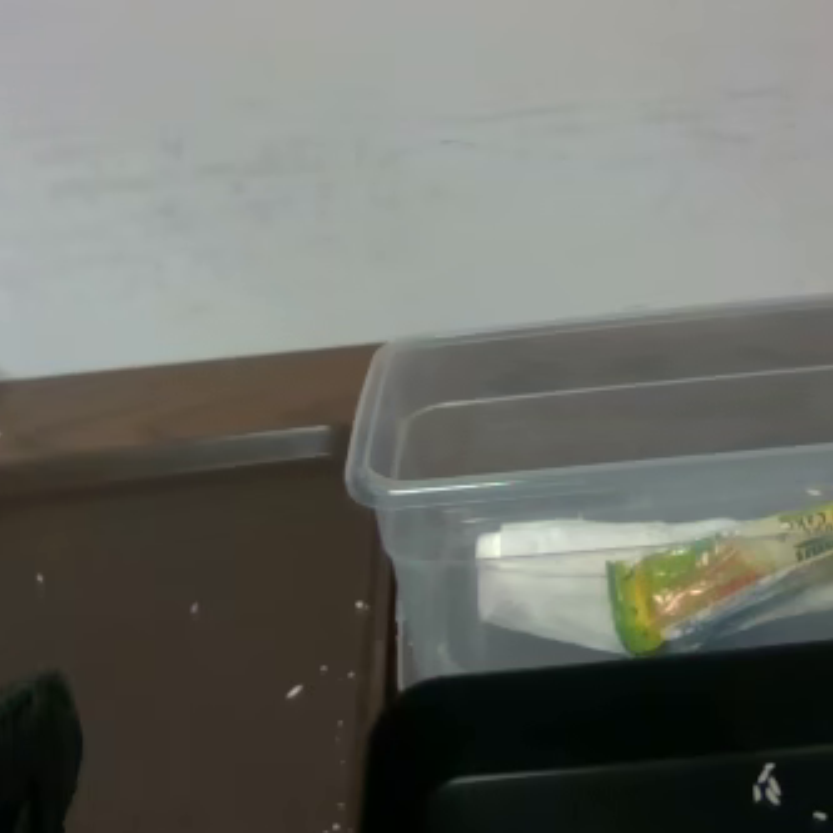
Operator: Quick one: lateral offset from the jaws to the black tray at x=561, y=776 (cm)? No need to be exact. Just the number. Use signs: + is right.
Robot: 3
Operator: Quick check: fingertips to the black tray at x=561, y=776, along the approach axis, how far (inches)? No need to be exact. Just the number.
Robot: 5
